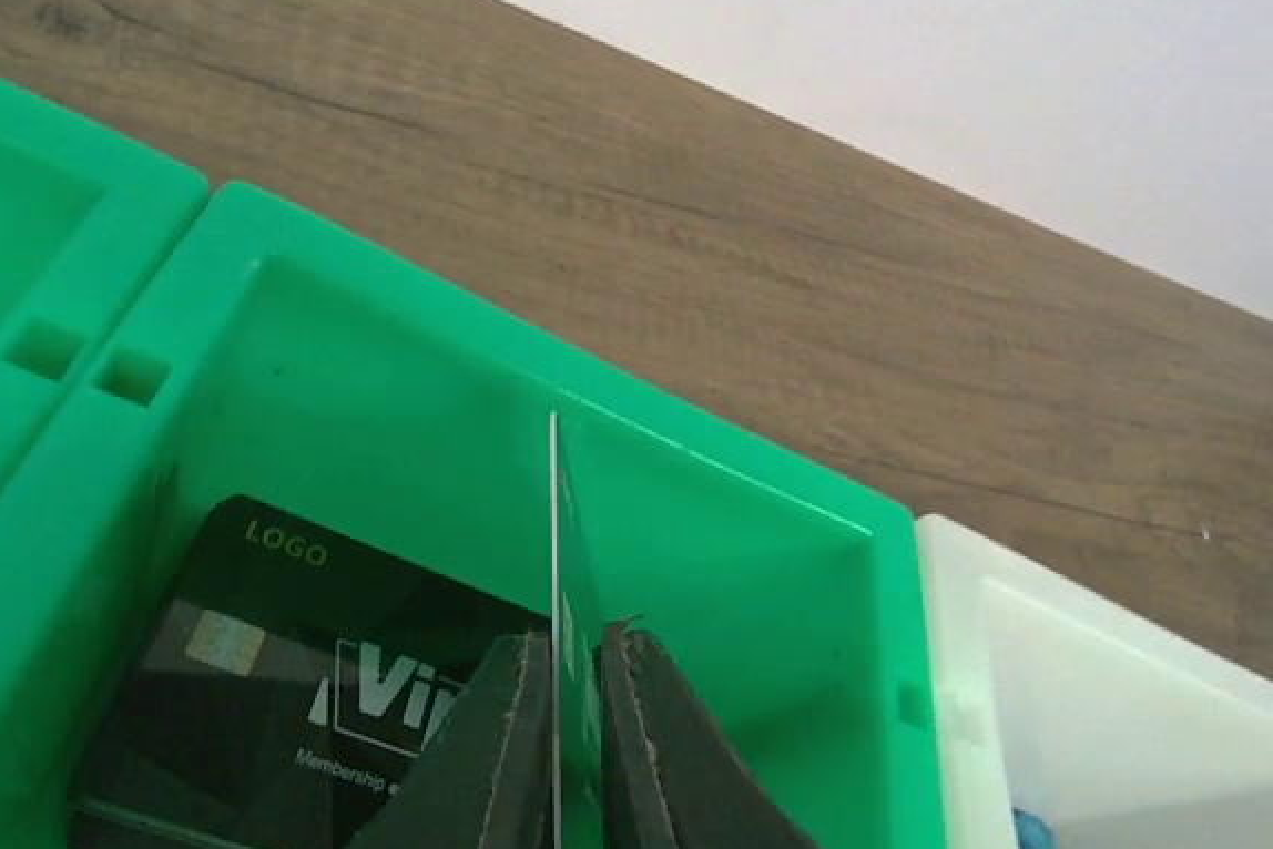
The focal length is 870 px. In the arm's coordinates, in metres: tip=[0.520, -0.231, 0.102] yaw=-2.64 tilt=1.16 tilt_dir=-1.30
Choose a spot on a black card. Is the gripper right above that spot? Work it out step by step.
Black card: pixel (304, 661)
Spot straight below the gripper: (356, 827)
Error right in the image ~ -0.018 m
Error up in the image ~ 0.022 m
Image right, in the arm's axes = (cos(yaw), sin(yaw)) = (cos(-2.64), sin(-2.64)) = (-0.877, -0.481)
Image up, in the arm's axes = (-sin(yaw), cos(yaw)) = (0.481, -0.877)
Move = error right * image right + error up * image up = -0.018 * (-0.877, -0.481) + 0.022 * (0.481, -0.877) = (0.026, -0.011) m
Goal = tip + move = (0.520, -0.231) + (0.026, -0.011) = (0.546, -0.242) m
Length of the move = sqrt(0.026**2 + (-0.011)**2) = 0.028 m
Lined up (within 0.02 m)? 0.028 >= 0.02, so no
